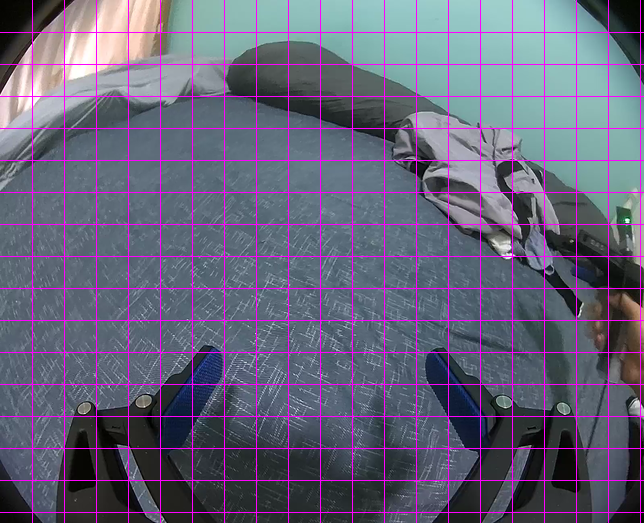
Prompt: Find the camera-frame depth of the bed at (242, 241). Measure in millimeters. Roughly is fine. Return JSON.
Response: {"value_mm": 250}

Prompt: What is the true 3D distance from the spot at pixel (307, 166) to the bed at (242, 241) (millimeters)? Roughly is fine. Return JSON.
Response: {"value_mm": 232}

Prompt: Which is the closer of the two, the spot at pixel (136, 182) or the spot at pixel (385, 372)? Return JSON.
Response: {"value": "spot at pixel (385, 372)"}

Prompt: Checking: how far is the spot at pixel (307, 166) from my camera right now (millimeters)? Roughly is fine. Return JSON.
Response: {"value_mm": 421}

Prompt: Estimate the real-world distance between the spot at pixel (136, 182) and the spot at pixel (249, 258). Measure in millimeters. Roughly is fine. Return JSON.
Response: {"value_mm": 227}

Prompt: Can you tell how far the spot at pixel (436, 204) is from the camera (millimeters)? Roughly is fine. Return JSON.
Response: {"value_mm": 453}

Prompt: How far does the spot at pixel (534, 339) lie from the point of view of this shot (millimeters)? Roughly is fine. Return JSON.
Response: {"value_mm": 268}

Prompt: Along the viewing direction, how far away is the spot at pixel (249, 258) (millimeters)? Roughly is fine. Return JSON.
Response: {"value_mm": 237}

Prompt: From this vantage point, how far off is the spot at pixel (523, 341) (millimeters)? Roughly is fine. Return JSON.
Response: {"value_mm": 257}

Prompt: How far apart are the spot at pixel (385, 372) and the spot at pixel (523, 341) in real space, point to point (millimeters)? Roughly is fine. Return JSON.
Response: {"value_mm": 245}

